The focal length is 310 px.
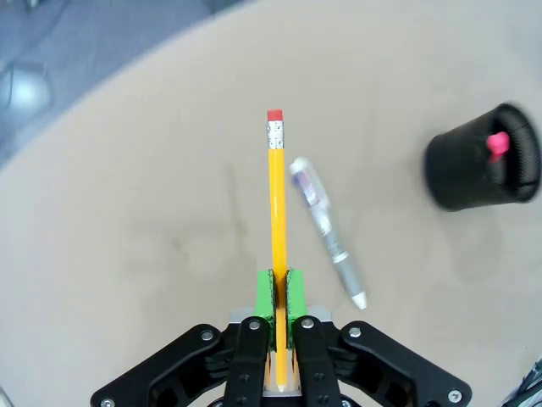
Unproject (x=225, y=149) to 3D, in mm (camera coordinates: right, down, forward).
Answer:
(-39, -50, 260)

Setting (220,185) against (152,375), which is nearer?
(152,375)

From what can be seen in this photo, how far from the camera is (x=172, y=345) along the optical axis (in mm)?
92

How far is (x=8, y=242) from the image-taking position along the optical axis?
236mm

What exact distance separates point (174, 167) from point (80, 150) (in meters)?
0.099

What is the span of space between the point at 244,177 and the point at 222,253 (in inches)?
2.65

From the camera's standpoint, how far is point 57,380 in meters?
0.231

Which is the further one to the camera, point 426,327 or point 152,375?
point 426,327

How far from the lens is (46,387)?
0.228 metres

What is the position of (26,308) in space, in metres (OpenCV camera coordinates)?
(-0.253, 0.104, 0.234)

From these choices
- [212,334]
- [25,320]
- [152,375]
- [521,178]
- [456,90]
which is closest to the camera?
[152,375]

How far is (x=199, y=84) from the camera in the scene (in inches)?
10.21

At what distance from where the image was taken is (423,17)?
28.3 centimetres

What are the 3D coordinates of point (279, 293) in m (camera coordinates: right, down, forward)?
(0.004, 0.041, 0.142)

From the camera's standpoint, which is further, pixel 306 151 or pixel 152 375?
pixel 306 151

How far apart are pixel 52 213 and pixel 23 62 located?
5.138 ft

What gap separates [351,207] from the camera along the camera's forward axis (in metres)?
0.266

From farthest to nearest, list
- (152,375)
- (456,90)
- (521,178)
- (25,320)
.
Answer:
(456,90)
(25,320)
(521,178)
(152,375)

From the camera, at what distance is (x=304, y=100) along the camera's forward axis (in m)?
0.267

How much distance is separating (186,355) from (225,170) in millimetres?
188

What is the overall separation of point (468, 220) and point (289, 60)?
0.244 meters

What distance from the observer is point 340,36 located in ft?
0.891
